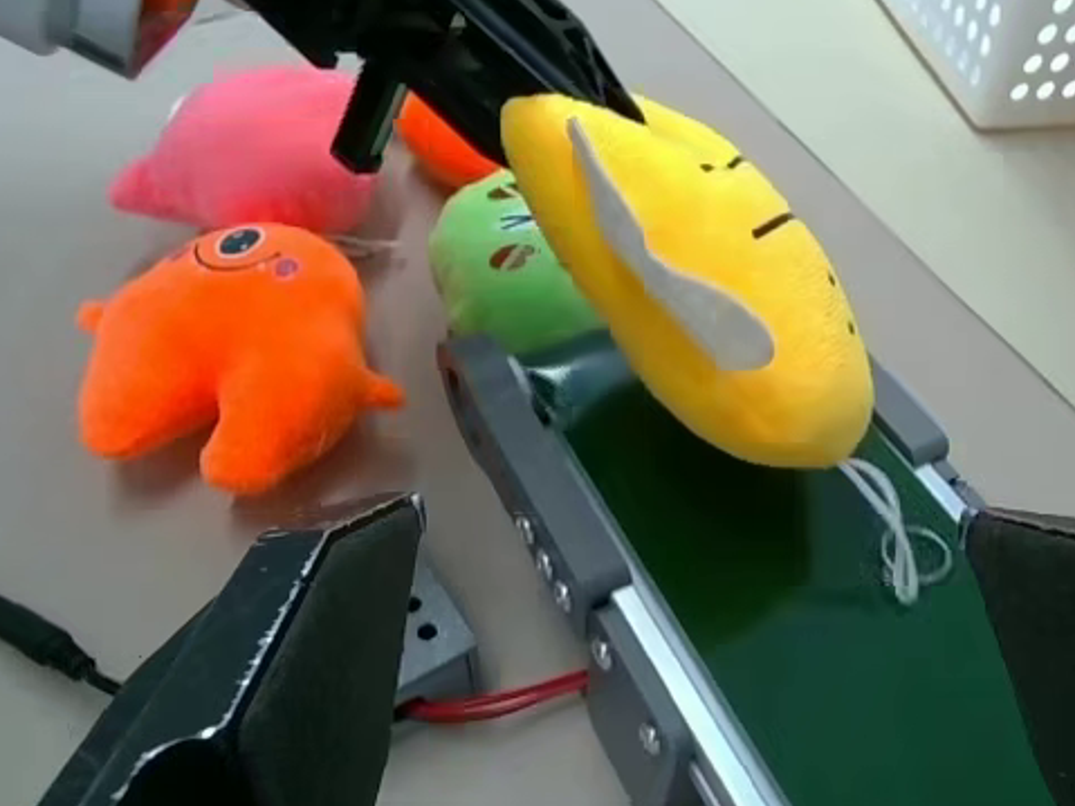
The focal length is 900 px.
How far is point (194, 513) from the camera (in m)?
0.277
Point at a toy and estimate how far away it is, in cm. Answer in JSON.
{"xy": [243, 326], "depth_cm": 27.9}
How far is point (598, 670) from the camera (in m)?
0.224
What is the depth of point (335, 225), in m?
0.337
